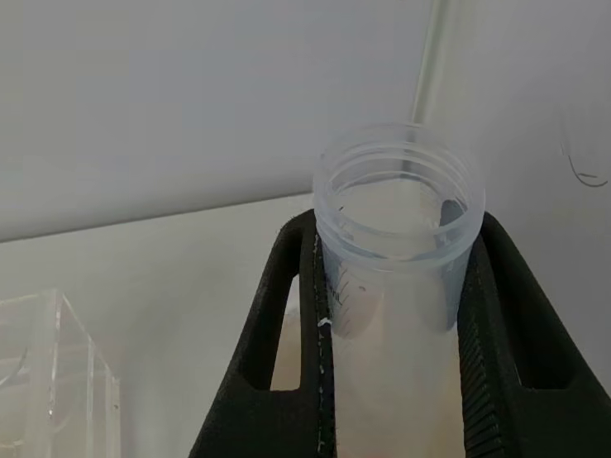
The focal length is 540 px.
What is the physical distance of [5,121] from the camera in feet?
0.86

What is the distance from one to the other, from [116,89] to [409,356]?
20.7cm

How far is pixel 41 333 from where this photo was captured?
195 millimetres

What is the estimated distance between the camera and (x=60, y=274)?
29.2 cm

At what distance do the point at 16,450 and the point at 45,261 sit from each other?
0.386 ft

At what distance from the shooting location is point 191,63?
26.3cm

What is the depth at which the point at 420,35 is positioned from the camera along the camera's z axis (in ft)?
0.94

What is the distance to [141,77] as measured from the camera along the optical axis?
10.31 inches

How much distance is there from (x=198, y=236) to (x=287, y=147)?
0.07 metres

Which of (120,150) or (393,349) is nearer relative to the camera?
(393,349)

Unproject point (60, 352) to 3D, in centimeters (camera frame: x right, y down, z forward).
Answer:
(-9.1, 4.6, 20.5)

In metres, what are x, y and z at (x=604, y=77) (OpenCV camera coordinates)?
(0.103, -0.052, 0.179)

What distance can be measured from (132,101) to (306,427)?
0.23 m

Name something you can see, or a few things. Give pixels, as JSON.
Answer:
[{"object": "emptied clear test tube", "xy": [396, 217]}]

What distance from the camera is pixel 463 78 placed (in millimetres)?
279

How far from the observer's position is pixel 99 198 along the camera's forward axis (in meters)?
0.31

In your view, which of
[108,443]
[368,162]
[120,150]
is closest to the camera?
[368,162]

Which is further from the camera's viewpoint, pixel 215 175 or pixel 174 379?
pixel 215 175
